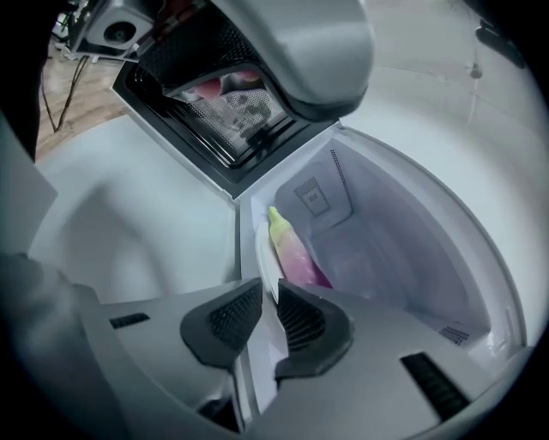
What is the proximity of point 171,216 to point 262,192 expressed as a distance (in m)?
0.153

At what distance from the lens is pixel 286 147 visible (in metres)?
0.196

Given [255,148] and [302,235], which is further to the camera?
[302,235]

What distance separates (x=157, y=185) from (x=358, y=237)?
1.429 feet

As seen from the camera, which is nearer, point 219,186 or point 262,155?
point 262,155

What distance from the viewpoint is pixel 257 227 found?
203mm

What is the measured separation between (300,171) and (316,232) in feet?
0.753

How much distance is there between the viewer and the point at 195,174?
20.8 cm

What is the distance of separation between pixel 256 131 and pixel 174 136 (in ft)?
0.450

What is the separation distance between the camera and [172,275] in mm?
107

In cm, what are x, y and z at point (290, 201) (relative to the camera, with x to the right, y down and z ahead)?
(3.9, -3.4, 28.6)

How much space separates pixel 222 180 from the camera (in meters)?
0.225

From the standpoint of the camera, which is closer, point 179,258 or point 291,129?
point 179,258

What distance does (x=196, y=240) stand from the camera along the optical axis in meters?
0.154

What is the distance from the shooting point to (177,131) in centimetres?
16.2

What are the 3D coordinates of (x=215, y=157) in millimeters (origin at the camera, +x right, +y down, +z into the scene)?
(-98, -101, 202)

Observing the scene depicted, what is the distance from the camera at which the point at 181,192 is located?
0.170m
